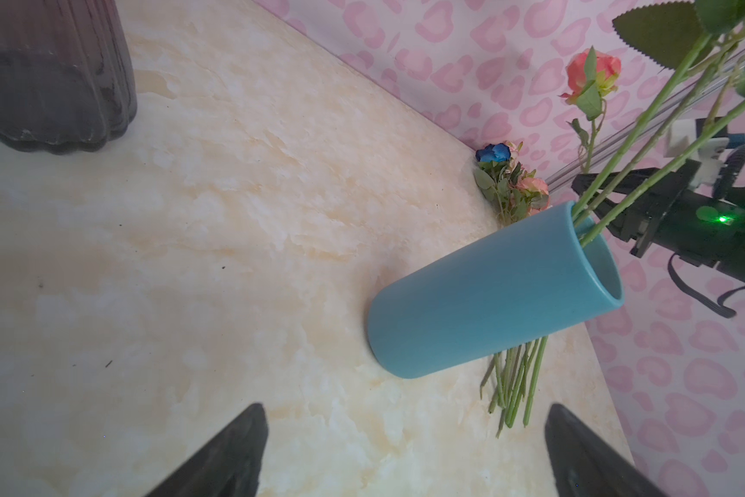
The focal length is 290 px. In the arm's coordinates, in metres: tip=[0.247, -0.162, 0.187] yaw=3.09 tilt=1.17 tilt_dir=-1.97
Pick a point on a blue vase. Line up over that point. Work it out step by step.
Blue vase: pixel (522, 284)
Spot straight below the gripper: (246, 444)
Gap right in the image ≈ 0.102 m
Gap up in the image ≈ 0.080 m
Image right, in the arm's axes = (cos(yaw), sin(yaw)) = (cos(3.09), sin(3.09)) = (-0.999, 0.052)
Image up, in the arm's axes = (-sin(yaw), cos(yaw)) = (-0.052, -0.999)
Move = gap right · image right + gap up · image up = 0.102 · (-0.999, 0.052) + 0.080 · (-0.052, -0.999) = (-0.106, -0.075) m
Target = tip + move = (0.247, -0.162) + (-0.106, -0.075) = (0.141, -0.237) m
Distance to move = √((-0.106)² + (-0.075)²) = 0.130 m
Lined up to begin with (within 0.02 m)? 0.130 ≥ 0.02, so no
